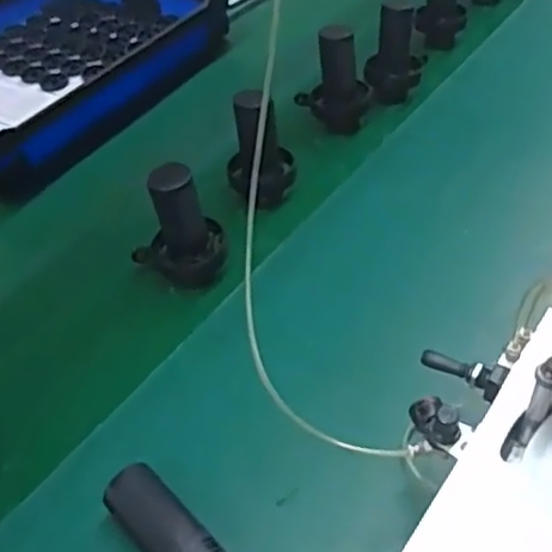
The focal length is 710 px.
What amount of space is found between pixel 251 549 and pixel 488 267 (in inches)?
18.46

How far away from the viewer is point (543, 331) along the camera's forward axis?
0.66m

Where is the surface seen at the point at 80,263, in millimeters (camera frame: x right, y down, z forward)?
(-274, -18, 1010)

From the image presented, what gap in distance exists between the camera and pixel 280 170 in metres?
1.03

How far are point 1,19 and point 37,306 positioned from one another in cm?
90.6

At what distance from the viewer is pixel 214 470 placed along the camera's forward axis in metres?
0.74

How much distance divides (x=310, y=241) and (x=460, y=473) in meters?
0.46

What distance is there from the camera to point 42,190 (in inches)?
43.80

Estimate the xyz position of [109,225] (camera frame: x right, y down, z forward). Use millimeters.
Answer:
(-244, -75, 1051)

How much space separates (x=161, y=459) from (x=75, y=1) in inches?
48.53

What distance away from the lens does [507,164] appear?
1.08 m

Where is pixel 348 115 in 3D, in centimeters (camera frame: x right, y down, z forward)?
(11.9, -26.2, 116.1)

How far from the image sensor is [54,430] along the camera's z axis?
2.670 ft

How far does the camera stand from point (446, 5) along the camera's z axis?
132.3 centimetres

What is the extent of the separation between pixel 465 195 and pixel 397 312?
25.0 centimetres

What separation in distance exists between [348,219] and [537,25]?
697 millimetres

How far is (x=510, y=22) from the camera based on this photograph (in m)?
1.41

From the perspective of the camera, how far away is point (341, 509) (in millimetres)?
707
